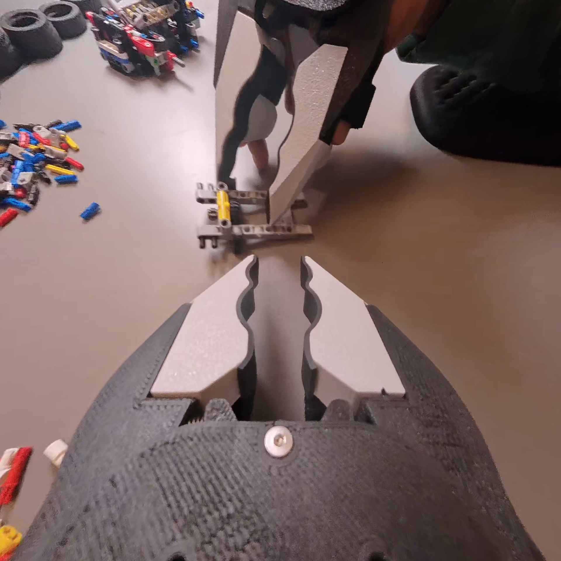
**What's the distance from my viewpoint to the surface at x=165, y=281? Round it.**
Seen from the camera, the surface at x=165, y=281 lies at a depth of 17 centimeters.

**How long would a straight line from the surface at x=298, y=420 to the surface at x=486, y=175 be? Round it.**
In the real scene, the surface at x=298, y=420 and the surface at x=486, y=175 are separated by 28 centimeters, point to point.

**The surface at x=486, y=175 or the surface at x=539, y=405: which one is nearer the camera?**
In the depth comparison of the surface at x=486, y=175 and the surface at x=539, y=405, the closer one is the surface at x=539, y=405.

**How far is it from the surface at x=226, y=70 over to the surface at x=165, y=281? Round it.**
Measured point to point, the surface at x=226, y=70 and the surface at x=165, y=281 are 14 centimeters apart.

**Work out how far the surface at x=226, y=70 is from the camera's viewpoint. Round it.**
The surface at x=226, y=70 has a depth from the camera of 15 centimeters.

